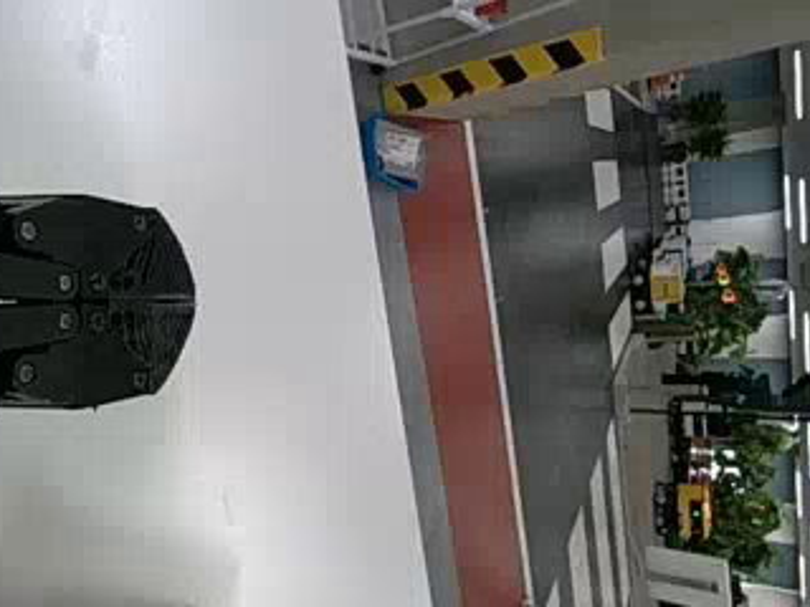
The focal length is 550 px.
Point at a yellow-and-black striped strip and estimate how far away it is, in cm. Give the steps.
Location: (535, 61)
Opposite edges: (385, 101), (600, 45)
Apparent size = sqrt((600 - 385)^2 + (101 - 45)^2) = 222 px
Real size ≈ 78.4 cm
Depth = focal length * real size / apparent size = 550 * 78.4 / 222 = 194.2 cm
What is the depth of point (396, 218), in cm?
220.2
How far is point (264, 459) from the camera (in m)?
0.360
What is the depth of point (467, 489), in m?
2.674
